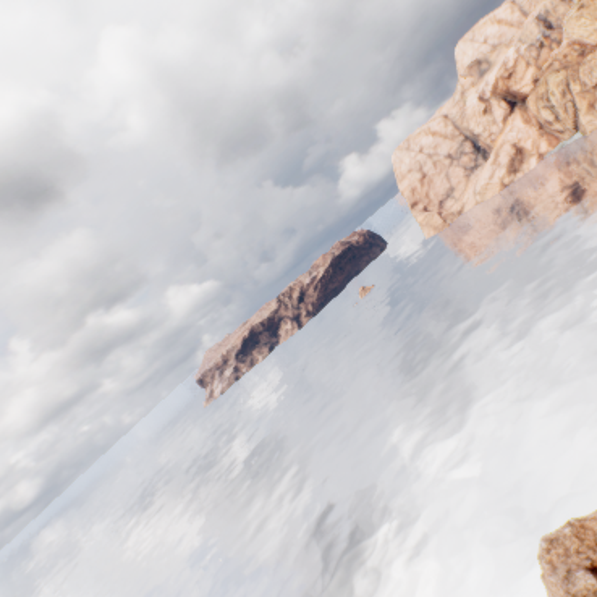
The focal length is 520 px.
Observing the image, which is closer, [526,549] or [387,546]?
[526,549]

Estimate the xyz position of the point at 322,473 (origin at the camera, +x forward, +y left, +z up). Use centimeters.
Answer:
(7018, -371, -2373)

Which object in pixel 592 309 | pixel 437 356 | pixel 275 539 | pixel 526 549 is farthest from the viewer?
pixel 437 356

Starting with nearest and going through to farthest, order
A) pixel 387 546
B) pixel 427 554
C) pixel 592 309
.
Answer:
1. pixel 427 554
2. pixel 387 546
3. pixel 592 309

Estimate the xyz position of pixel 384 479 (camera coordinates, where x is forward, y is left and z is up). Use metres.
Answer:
(56.04, -9.71, -19.89)

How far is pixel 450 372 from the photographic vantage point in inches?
2581

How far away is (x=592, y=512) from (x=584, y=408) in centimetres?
1234

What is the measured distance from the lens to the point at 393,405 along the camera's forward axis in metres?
70.9

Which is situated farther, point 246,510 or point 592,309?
point 246,510

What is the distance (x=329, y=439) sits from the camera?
259 feet

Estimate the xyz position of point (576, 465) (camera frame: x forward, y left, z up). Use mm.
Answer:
(36163, -20591, -12249)

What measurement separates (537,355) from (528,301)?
14.7 meters

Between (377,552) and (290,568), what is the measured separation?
13.9 m

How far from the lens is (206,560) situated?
3000 inches

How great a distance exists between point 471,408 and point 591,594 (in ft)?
95.2

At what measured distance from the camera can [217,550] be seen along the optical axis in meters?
76.0

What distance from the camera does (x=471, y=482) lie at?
144ft

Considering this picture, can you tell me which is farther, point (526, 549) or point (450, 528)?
point (450, 528)

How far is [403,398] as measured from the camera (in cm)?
7019

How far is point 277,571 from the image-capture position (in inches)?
2262

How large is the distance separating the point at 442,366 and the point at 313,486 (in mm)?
23684

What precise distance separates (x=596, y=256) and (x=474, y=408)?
25982 millimetres

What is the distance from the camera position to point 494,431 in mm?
47637
